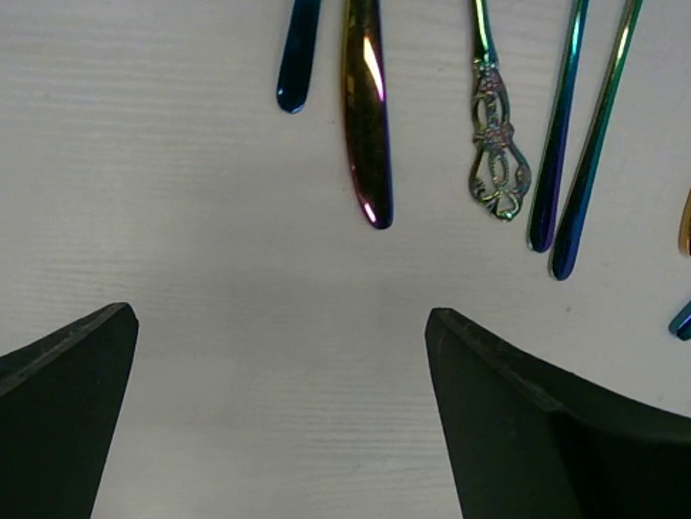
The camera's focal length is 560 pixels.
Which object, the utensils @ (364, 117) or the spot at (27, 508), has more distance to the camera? the utensils @ (364, 117)
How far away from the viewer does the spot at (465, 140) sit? 221 mm
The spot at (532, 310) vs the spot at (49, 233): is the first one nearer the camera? no
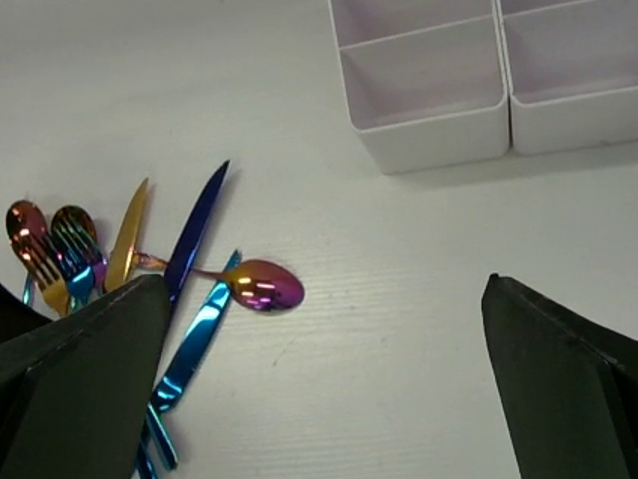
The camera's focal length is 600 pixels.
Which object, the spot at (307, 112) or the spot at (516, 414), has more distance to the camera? the spot at (307, 112)
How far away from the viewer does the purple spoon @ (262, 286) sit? 409 mm
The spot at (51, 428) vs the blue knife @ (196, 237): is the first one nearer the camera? yes
